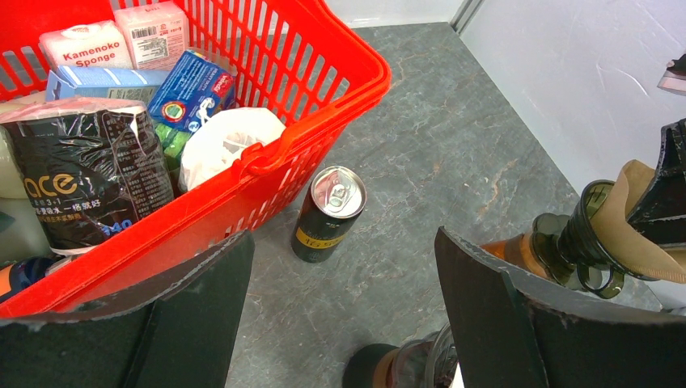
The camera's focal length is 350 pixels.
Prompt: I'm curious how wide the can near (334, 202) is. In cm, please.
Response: roughly 5.0cm

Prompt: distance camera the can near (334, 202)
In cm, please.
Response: 32.3cm from the camera.

